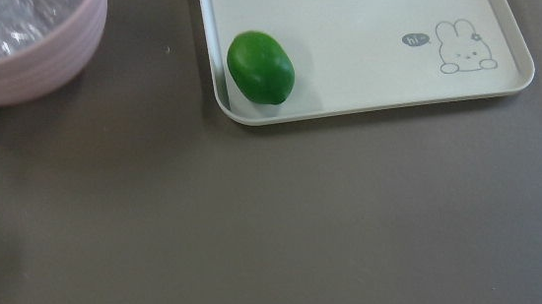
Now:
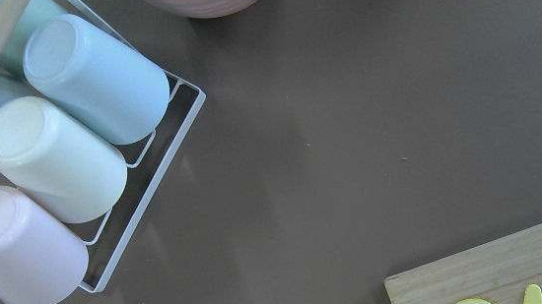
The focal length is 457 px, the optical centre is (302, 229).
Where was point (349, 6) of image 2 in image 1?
[137, 137]
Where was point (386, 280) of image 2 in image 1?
out of view
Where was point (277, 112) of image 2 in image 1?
[6, 229]
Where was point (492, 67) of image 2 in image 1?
[267, 245]
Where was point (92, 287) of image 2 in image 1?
out of view
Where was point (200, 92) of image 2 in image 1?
out of view
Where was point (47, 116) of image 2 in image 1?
out of view
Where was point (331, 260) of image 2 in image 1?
out of view
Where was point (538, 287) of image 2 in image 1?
out of view
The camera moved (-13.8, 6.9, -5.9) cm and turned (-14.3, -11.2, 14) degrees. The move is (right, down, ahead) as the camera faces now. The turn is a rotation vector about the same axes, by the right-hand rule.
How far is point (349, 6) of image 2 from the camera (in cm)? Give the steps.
Match in image 1: (137, 137)
Lens distortion: small
With the camera's turn undone = (137, 137) rotated by (14.3, 11.2, -14) degrees = (193, 54)
Parallax in x = 193 - 349 = -156 px
Pixels from centre = 193 - 302 = -109 px
Depth = (focal length * move right - pixels from centre * move ahead) / parallax = (457 * (-13.8) - (-109) * (-5.9)) / (-156) = (-6306.6 - 643.1) / (-156) = -6949.7 / (-156) = 44.5 cm
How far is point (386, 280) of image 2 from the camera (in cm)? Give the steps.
Match in image 1: out of view, so can't triangulate
Depth ≈ 40.5 cm
